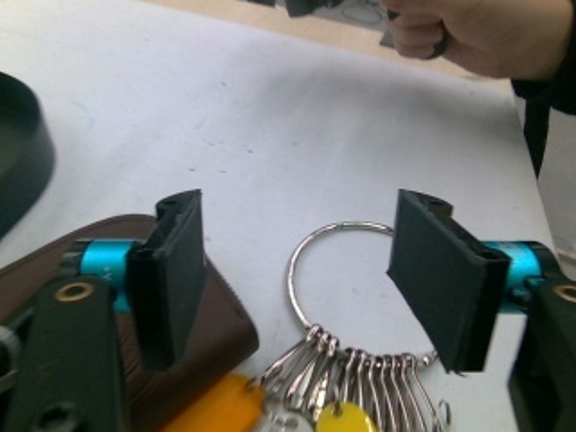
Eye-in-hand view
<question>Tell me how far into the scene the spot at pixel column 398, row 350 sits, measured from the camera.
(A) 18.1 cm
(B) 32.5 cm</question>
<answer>A</answer>
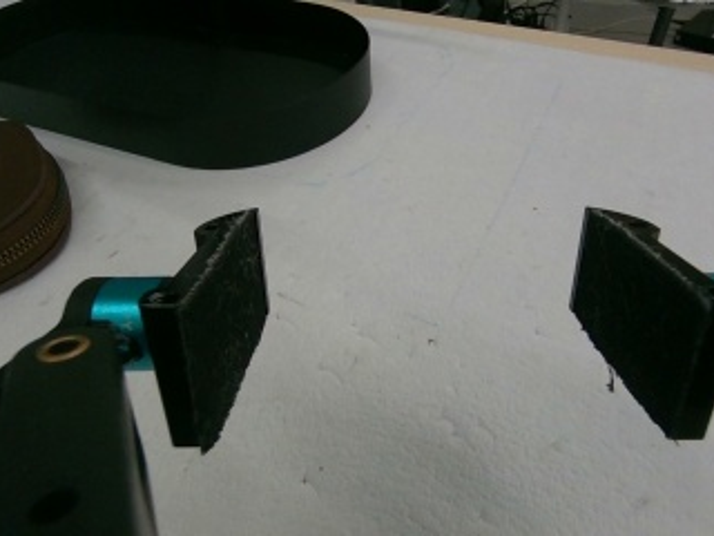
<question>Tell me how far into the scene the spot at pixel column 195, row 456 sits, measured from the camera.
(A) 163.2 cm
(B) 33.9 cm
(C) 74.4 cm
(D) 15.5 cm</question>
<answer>D</answer>
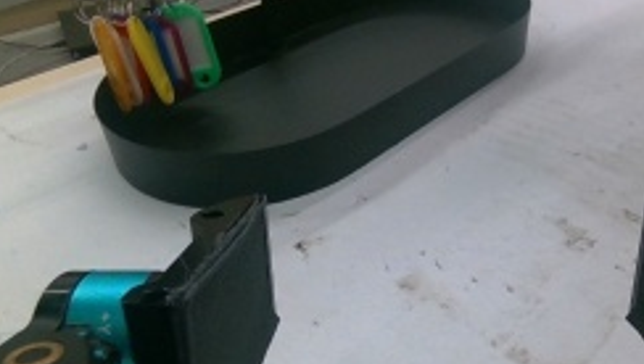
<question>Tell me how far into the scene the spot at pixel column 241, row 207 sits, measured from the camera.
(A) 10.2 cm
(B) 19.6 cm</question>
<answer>A</answer>
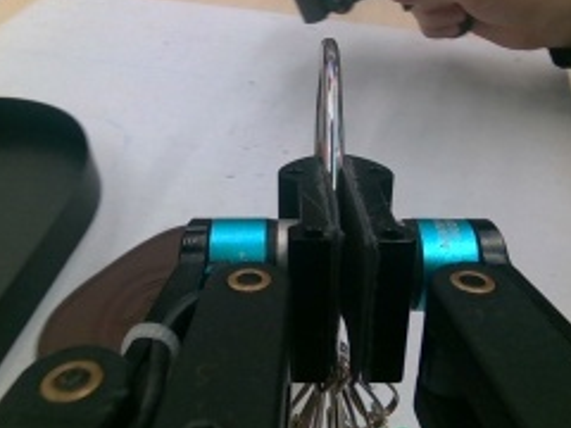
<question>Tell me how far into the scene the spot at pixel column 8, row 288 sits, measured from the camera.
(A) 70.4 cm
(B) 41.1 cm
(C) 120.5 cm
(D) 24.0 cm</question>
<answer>D</answer>
